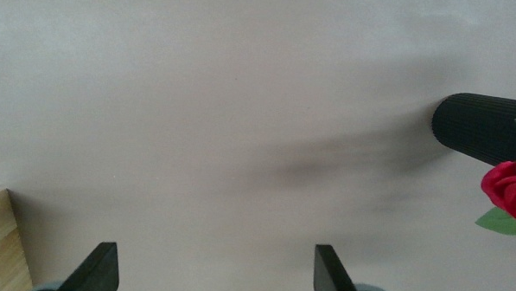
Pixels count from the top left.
Query: Needed: the hand-frame displacement taking the fingertips to the red flower. In mm, please. Roughly is fine.
Result: 217 mm right, then 6 mm up, then 98 mm forward
